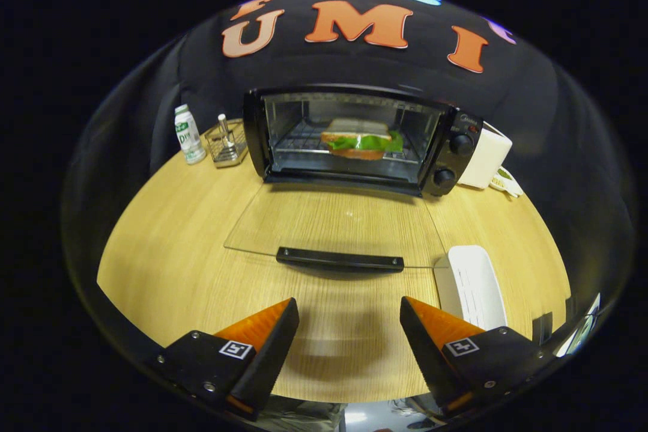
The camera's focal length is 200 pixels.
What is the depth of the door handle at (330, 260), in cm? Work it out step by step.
Real size: about 13.4 cm
Opposite edges: (276, 255), (404, 267)
Apparent size = sqrt((404 - 276)^2 + (267 - 255)^2) = 129 px
Depth = focal length * real size / apparent size = 200 * 13.4 / 129 = 20.8 cm
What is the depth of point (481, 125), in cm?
19.0
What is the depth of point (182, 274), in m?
0.190
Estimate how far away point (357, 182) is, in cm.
31.3
